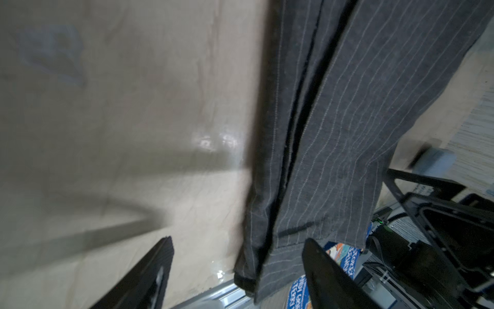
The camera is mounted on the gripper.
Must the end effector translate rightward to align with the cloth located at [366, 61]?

Yes.

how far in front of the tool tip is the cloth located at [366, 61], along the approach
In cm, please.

5.5 cm.

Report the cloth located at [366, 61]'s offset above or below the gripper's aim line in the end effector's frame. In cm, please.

8.5 cm up.

